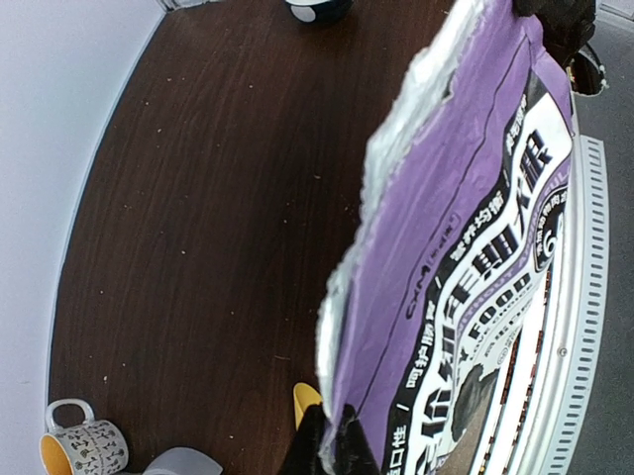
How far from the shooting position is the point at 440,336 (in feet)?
0.452

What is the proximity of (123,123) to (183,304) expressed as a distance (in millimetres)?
378

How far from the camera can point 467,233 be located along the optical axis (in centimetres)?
12.5

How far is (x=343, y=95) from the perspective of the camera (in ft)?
1.382

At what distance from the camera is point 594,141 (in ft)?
1.085

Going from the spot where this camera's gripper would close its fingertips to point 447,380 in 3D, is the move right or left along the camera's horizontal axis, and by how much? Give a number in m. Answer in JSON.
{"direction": "right", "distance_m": 0.058}

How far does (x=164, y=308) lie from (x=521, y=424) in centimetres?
47.2

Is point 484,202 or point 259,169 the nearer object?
point 484,202

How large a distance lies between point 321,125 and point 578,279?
37.4 cm

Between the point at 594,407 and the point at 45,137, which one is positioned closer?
the point at 594,407

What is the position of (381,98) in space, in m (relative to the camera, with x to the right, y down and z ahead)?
(0.074, -0.197, 0.408)

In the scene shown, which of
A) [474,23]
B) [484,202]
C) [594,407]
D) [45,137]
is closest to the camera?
[474,23]

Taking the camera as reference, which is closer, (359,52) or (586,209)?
(586,209)

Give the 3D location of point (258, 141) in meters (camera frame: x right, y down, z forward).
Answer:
(-0.093, -0.146, 0.435)

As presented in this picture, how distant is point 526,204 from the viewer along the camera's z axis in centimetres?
15.0

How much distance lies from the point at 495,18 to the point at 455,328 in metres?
0.135

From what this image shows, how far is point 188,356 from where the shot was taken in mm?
395

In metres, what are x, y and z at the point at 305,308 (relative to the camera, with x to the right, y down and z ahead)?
(-0.023, 0.069, 0.375)

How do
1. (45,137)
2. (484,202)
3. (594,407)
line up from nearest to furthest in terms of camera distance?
(484,202) → (594,407) → (45,137)

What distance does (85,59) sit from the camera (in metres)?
0.457

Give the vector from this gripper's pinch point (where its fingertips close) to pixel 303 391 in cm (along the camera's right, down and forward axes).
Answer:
(-2.4, 9.6, 22.9)

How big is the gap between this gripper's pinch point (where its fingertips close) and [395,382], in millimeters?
32

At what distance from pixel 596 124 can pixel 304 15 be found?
1.485 feet

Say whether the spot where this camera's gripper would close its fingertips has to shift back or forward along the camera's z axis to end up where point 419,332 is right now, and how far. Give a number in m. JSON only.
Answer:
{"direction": "forward", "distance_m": 0.028}

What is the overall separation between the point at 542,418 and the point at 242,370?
360mm

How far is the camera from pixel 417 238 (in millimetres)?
97

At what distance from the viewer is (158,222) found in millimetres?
447
